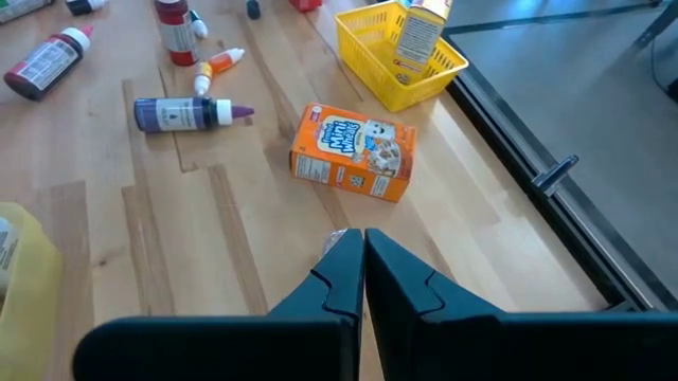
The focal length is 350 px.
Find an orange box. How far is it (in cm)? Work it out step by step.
Location: (352, 153)
Endpoints: (295, 137), (412, 166)
Span in the image = √((412 - 295)² + (166 - 137)²) = 121 px
Real span ≈ 12.1 cm
Distance = focal length · real span / span in the image = 350 · 12.1 / 121 = 35.0 cm
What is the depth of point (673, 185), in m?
1.696
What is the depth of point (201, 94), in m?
0.403
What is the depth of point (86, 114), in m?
0.376
